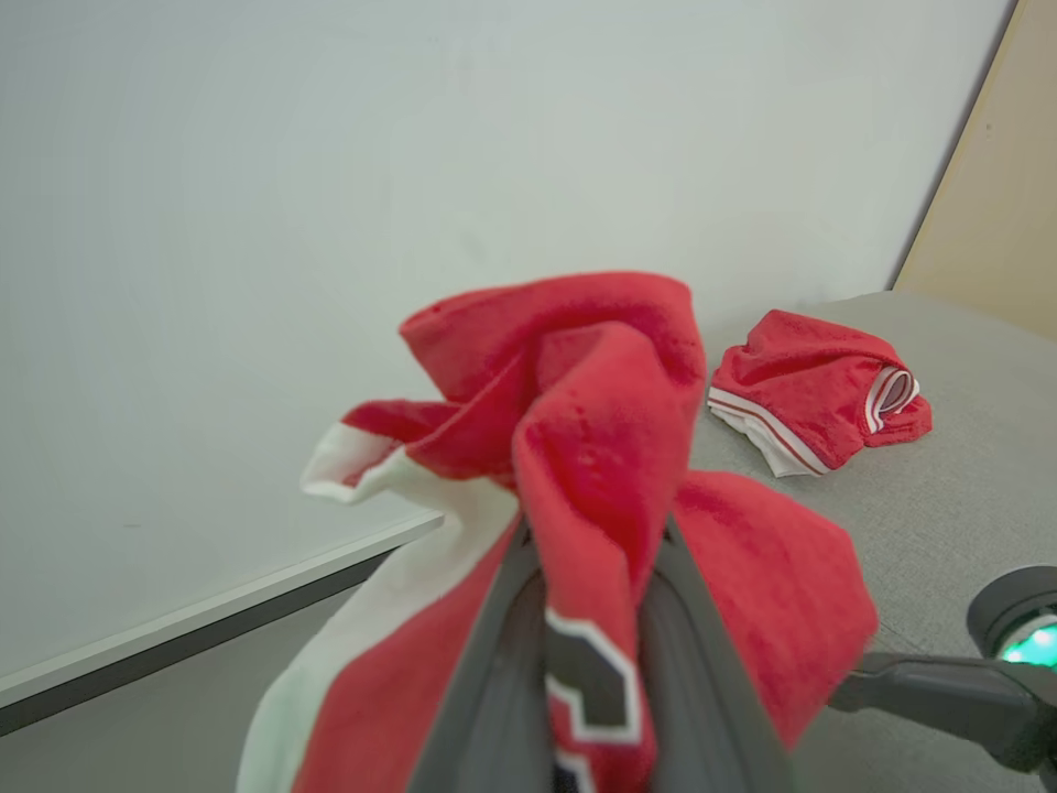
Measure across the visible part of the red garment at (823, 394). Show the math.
Real size ≈ 13.6 cm
Opposite edges: (764, 454), (879, 339)
Size in pixels = sqrt((879 - 764)^2 + (454 - 339)^2) = 163 px
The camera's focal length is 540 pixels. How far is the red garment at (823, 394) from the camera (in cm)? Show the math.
Distance = focal length * real size / size in pixels = 540 * 13.6 / 163 = 45.1 cm
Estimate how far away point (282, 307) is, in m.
0.475
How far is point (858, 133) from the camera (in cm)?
99.9
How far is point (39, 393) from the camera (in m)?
0.381
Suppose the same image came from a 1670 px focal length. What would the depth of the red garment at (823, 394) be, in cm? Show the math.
Distance = focal length * real size / size in pixels = 1670 * 13.6 / 163 = 139.3 cm
